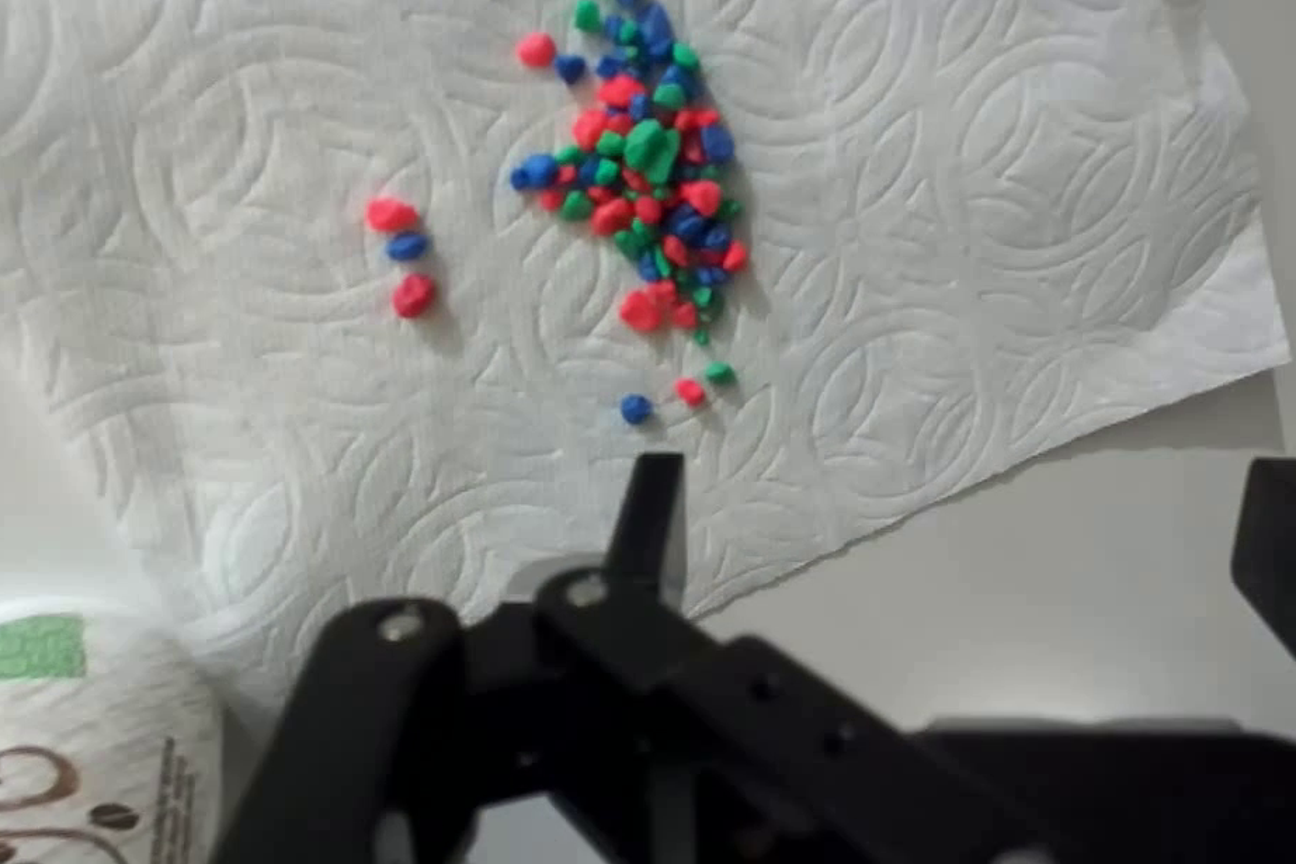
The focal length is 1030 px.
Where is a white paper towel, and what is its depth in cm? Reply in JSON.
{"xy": [148, 108], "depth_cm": 19.5}
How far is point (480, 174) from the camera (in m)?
0.219
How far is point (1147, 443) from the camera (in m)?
0.303
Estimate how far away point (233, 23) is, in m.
0.196
